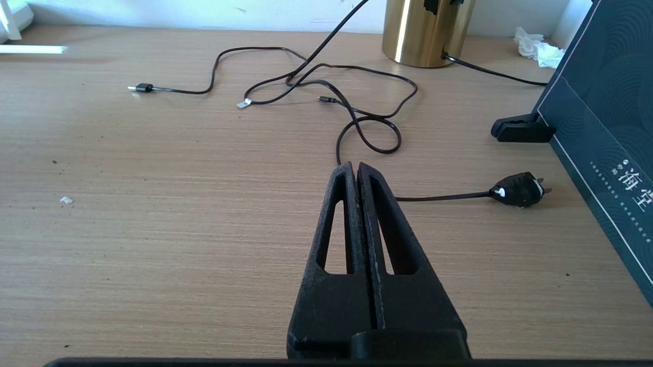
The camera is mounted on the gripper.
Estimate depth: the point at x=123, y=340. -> 22.5 cm
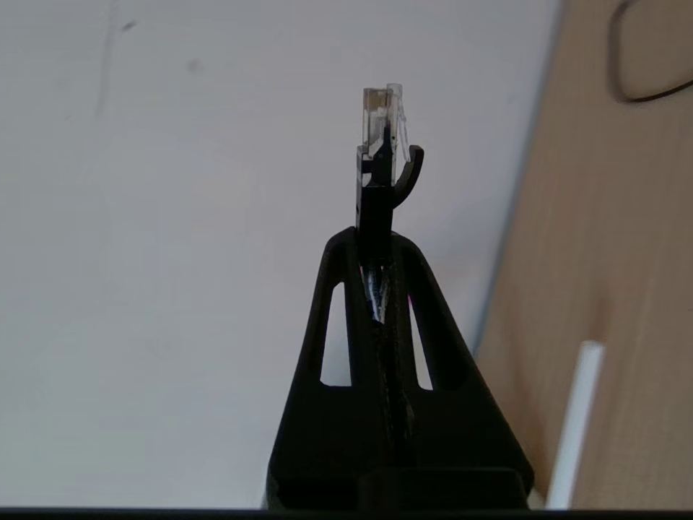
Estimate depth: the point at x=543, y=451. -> 41.6 cm
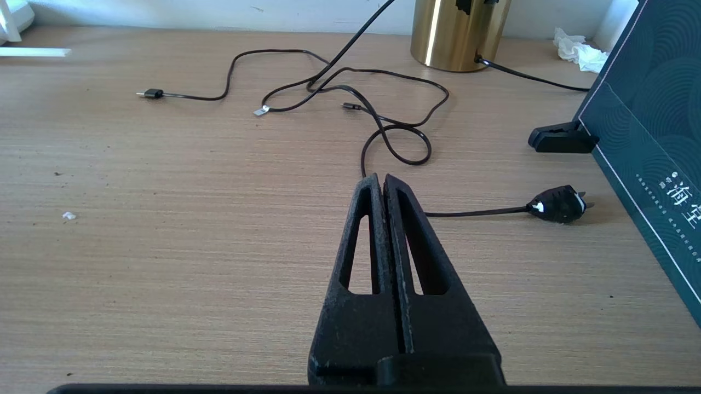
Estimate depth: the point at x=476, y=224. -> 30.8 cm
